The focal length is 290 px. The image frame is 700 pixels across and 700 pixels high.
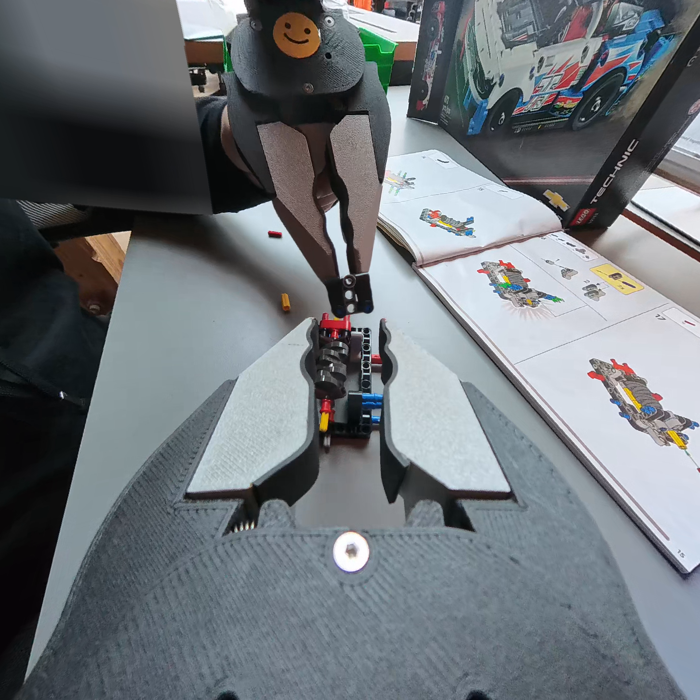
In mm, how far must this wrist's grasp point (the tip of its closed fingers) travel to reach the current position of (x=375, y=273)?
155

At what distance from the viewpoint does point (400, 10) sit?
2.827 meters

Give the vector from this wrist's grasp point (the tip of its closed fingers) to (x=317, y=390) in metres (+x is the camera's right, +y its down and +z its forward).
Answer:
(-0.020, 0.039, 0.030)

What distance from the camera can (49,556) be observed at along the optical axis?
0.206 meters

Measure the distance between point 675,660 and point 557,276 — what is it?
0.266 metres

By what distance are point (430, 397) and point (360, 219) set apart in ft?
0.393

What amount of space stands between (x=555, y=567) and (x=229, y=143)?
11.51 inches

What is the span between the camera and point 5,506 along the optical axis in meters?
0.180

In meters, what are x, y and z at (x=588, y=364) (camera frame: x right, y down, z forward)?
(0.182, 0.011, 0.225)

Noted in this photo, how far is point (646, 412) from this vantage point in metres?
0.201

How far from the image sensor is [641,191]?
1.326ft

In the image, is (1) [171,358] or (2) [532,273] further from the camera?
(2) [532,273]

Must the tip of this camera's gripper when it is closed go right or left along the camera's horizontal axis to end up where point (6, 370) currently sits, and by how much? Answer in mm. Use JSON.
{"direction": "left", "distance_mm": 212}

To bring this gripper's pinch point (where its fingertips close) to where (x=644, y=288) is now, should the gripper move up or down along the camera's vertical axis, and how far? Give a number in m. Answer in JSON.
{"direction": "up", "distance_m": 0.044}

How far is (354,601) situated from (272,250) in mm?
315

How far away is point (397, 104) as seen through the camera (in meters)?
0.637

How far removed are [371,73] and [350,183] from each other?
2.66 inches

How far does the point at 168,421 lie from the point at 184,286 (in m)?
0.140

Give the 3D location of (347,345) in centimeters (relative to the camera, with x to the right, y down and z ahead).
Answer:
(-0.2, -0.3, 20.3)

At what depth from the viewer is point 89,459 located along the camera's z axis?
18.0 centimetres

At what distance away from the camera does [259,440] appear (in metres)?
0.074

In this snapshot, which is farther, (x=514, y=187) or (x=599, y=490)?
(x=514, y=187)

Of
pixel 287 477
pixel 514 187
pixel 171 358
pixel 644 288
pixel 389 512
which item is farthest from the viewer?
pixel 514 187

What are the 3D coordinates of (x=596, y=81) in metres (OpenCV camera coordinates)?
(0.239, -0.261, 0.285)

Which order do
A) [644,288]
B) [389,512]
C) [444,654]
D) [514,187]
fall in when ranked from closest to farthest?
1. [444,654]
2. [389,512]
3. [644,288]
4. [514,187]

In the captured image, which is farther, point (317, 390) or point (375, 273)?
point (375, 273)

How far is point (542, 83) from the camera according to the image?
341mm
